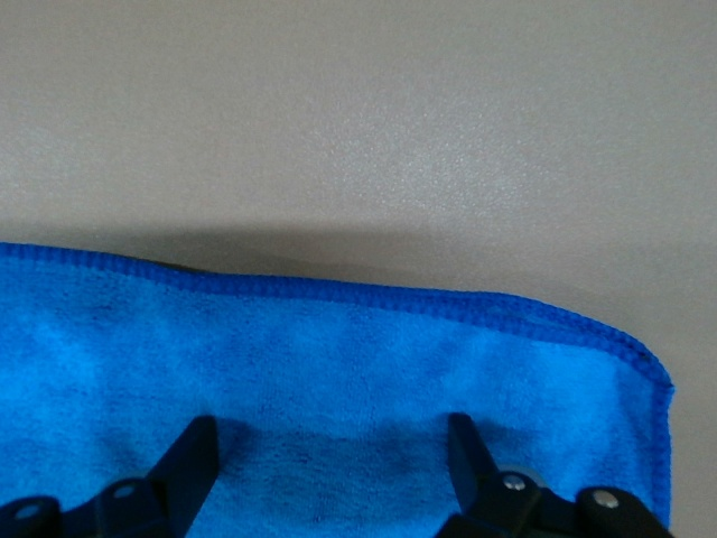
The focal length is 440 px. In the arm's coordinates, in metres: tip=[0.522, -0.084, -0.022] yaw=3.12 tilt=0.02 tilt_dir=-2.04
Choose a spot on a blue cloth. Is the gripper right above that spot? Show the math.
Blue cloth: pixel (337, 380)
Spot straight below the gripper: (332, 428)
Offset right in the image ~ 0.003 m
Offset up in the image ~ 0.027 m
Image right, in the arm's axes = (cos(yaw), sin(yaw)) = (cos(3.12), sin(3.12)) = (-1.000, 0.022)
Image up, in the arm's axes = (-sin(yaw), cos(yaw)) = (-0.022, -1.000)
Move = offset right * image right + offset up * image up = 0.003 * (-1.000, 0.022) + 0.027 * (-0.022, -1.000) = (-0.004, -0.027) m
New position = tip + move = (0.522, -0.084) + (-0.004, -0.027) = (0.518, -0.111) m
Distance to move = sqrt((-0.004)**2 + (-0.027)**2) = 0.027 m
Lined up (within 0.02 m)? 0.027 >= 0.02, so no
